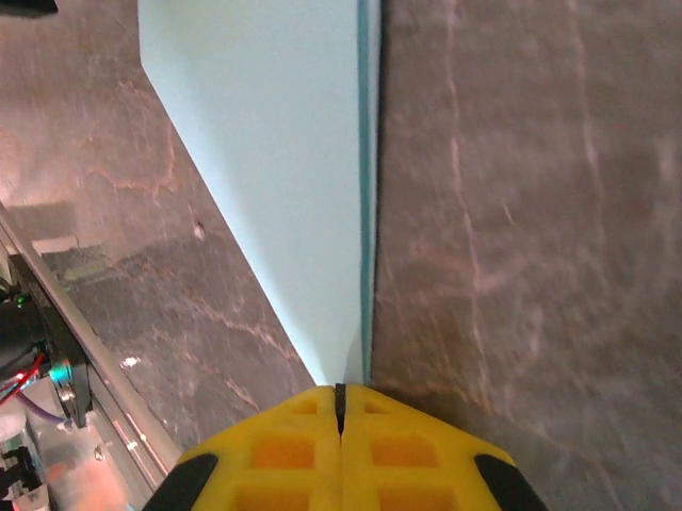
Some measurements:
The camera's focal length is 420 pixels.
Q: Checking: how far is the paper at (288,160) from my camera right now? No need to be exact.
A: around 9 centimeters
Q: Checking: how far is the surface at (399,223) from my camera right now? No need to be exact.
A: around 8 centimeters
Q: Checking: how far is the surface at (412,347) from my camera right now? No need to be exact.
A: around 8 centimeters
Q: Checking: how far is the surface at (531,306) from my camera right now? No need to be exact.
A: around 6 centimeters
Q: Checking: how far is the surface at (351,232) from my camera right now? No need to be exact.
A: around 8 centimeters
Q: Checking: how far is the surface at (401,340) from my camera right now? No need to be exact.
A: around 8 centimeters
